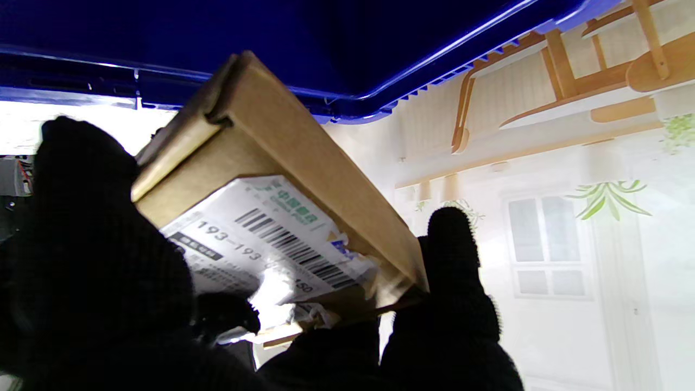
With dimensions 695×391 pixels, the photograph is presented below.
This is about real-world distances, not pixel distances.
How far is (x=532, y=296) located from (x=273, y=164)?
19.88 inches

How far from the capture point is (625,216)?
38.0cm

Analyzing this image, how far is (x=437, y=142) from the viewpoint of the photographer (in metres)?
0.582

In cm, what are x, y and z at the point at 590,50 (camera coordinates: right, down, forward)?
(35.1, -22.1, 41.2)

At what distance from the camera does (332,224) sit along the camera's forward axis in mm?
91

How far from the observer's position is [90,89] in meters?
0.161

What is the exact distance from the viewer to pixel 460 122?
0.553 meters

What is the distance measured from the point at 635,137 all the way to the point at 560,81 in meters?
0.125

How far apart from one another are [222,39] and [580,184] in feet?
1.541

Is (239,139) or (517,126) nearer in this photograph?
(239,139)

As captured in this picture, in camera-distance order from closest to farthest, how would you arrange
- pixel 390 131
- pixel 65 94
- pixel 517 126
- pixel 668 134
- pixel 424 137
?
pixel 65 94 < pixel 668 134 < pixel 517 126 < pixel 424 137 < pixel 390 131

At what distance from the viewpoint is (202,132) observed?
0.069m

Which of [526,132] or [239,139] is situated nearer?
[239,139]

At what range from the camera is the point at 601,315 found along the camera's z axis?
39.8 cm

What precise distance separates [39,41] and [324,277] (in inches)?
7.13

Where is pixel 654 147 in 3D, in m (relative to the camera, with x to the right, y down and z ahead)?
(0.389, -0.075, 0.362)

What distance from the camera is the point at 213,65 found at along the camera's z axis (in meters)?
0.190

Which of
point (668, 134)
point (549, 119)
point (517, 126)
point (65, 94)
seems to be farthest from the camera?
point (517, 126)

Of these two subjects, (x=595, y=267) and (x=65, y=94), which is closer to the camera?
(x=65, y=94)

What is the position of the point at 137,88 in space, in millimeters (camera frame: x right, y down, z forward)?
(-120, -70, 173)

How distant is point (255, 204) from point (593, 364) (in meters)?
0.527

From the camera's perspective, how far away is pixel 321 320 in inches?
5.11

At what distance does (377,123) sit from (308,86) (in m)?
0.466
